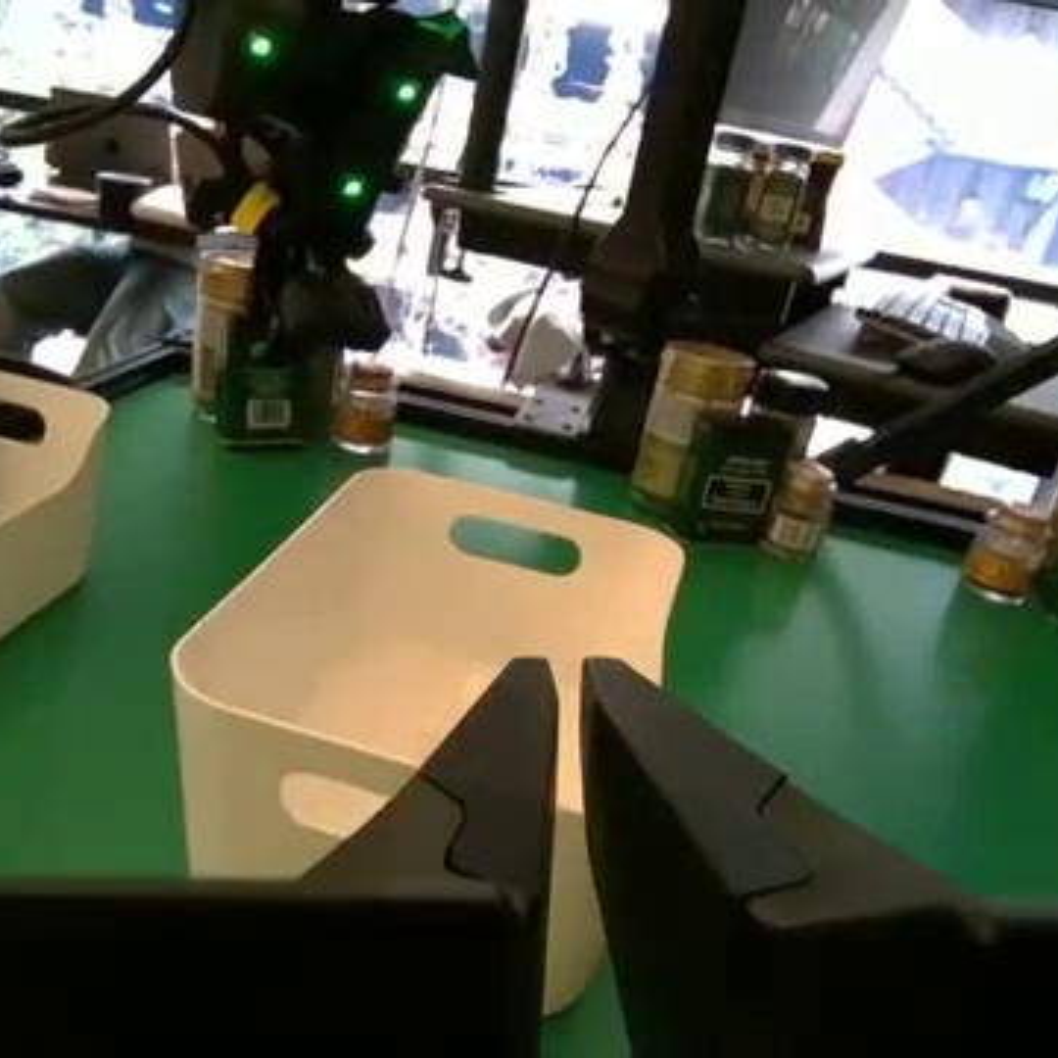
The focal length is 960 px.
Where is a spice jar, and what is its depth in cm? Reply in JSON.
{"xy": [1009, 548], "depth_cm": 60.1}
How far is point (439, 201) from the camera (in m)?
1.156
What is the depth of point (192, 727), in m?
0.254
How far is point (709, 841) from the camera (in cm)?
6.4
